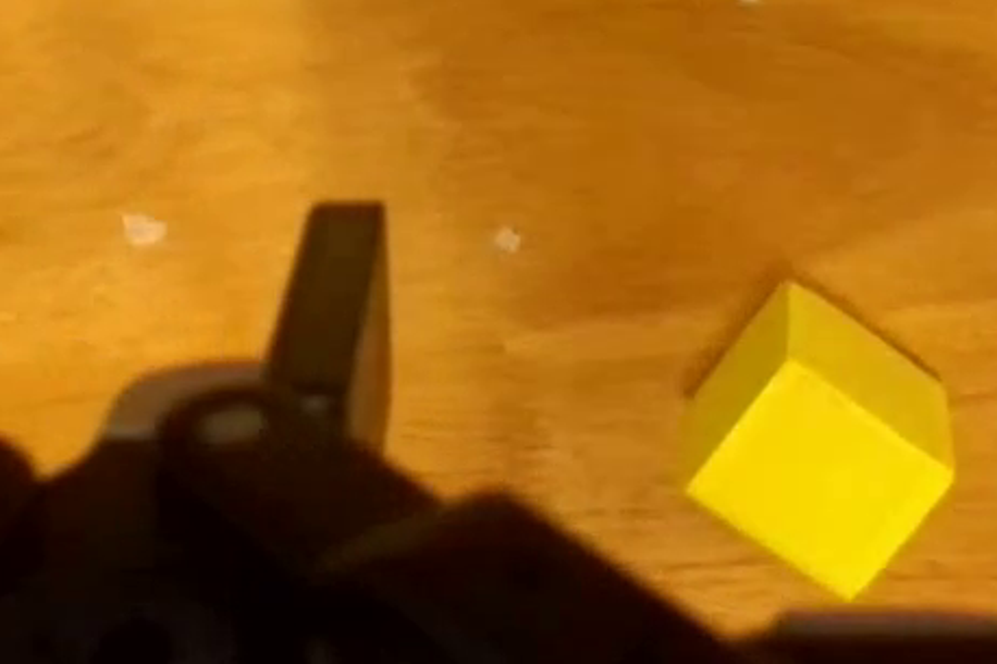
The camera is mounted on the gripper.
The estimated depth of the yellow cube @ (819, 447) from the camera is 24.6 cm.
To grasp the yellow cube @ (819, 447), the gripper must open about 4.1 cm.
